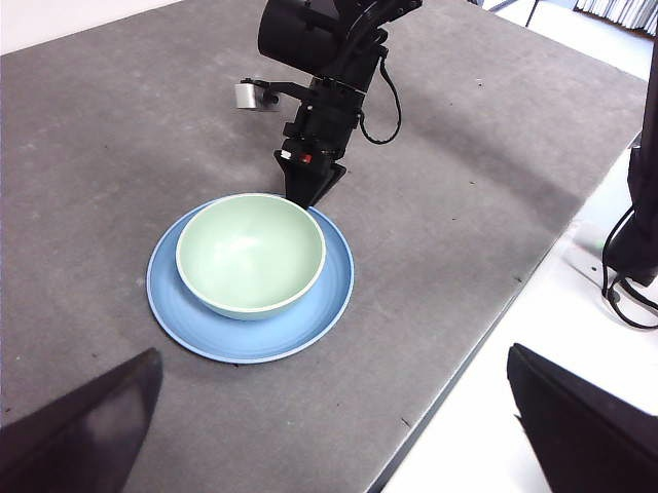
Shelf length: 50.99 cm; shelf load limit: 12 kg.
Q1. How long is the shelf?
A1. 50.99 cm

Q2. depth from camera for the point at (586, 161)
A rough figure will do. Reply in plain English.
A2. The camera is 69 centimetres from the point at (586, 161).

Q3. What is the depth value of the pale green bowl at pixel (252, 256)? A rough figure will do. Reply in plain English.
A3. 50 centimetres.

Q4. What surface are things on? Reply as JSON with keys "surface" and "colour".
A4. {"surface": "table", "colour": "grey"}

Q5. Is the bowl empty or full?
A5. The bowl is empty.

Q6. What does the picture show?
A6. A pale green bowl sits on a blue plate on a grey table, with a black robot arm beside it.

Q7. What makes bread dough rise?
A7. Yeast

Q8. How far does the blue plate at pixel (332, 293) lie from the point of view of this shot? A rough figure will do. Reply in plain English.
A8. I'd say 48 centimetres.

